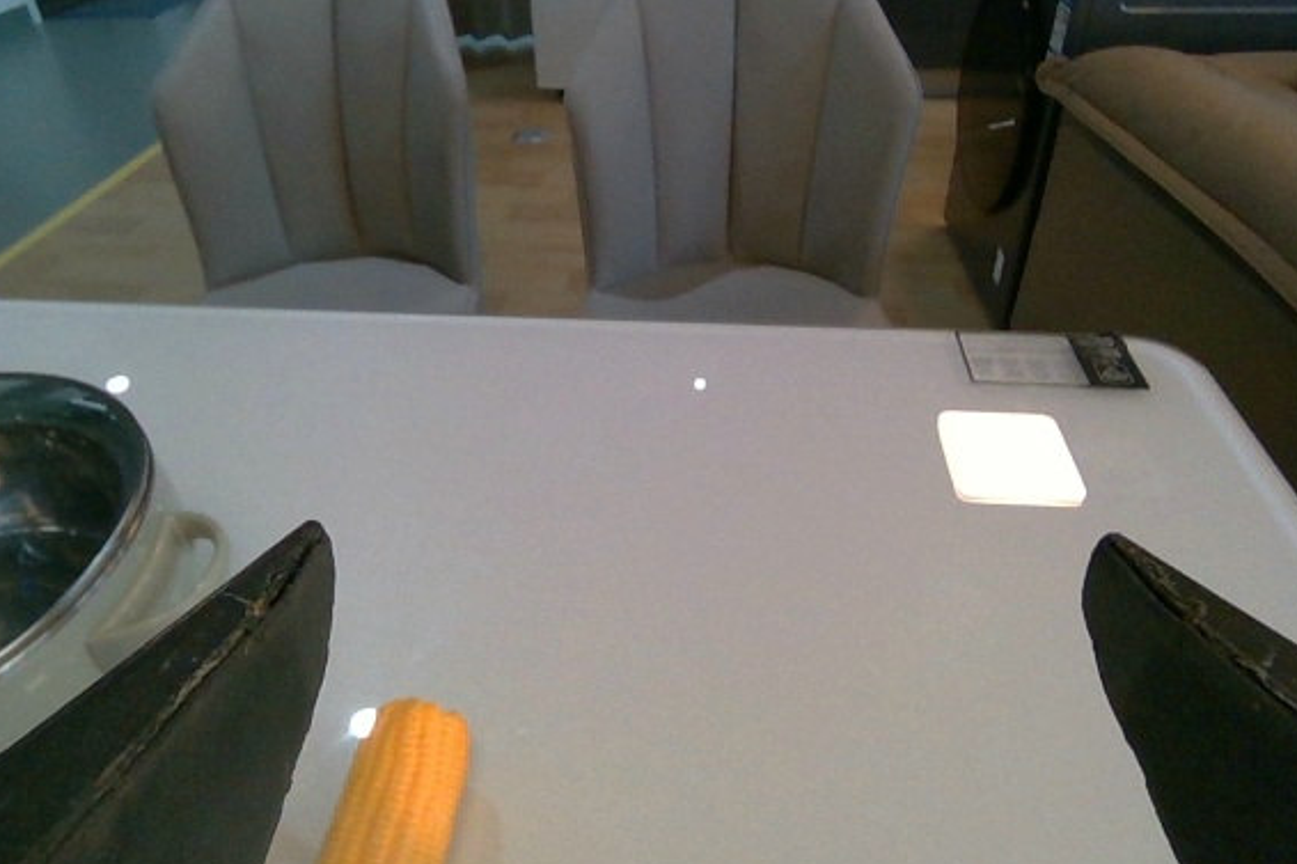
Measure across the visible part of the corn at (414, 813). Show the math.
Physical size: about 4.9 cm
Edges: (344, 790), (454, 826)
Size in pixels = sqrt((454 - 344)^2 + (826 - 790)^2) = 116 px
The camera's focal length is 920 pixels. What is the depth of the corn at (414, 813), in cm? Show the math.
Distance = focal length * physical size / size in pixels = 920 * 4.9 / 116 = 38.9 cm
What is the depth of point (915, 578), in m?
0.559
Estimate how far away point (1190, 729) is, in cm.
8.4
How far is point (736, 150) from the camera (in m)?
1.239
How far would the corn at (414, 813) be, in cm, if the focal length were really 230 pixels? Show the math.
Distance = focal length * physical size / size in pixels = 230 * 4.9 / 116 = 9.7 cm
